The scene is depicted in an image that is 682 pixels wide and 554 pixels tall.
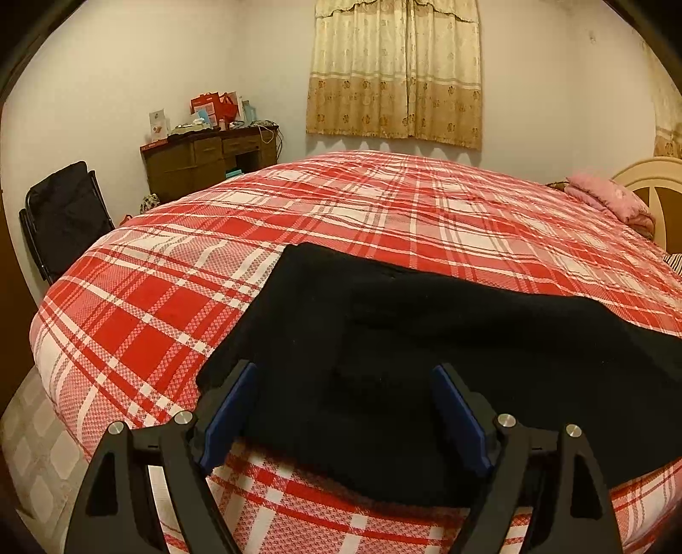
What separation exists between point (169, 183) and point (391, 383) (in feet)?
6.299

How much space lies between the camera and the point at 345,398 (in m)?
0.109

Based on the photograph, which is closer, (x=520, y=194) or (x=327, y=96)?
(x=520, y=194)

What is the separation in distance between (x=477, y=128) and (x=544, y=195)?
128.9 cm

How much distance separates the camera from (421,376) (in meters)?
0.116

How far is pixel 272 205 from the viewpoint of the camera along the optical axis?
306 mm

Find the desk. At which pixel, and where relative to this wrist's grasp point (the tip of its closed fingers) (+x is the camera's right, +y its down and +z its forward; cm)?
(209,166), offset (-87.8, -87.2, 129.2)

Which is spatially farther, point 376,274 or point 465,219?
point 465,219

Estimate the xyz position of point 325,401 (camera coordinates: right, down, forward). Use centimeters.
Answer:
(-0.8, 4.6, 10.8)

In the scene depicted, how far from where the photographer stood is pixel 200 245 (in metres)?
0.194

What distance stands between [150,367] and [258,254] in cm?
11.7

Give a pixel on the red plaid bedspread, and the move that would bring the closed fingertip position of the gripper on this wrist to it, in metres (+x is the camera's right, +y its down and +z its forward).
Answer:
(384, 205), offset (0.057, -0.159, 0.219)

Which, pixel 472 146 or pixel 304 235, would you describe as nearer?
pixel 304 235

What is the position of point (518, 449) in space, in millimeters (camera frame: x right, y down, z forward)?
(50, 44, 53)

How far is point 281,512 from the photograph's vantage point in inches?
2.94

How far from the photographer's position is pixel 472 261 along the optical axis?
22.7 cm

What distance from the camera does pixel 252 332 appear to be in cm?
12.9

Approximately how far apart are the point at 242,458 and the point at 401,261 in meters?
0.181

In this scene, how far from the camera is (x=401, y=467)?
8.5cm
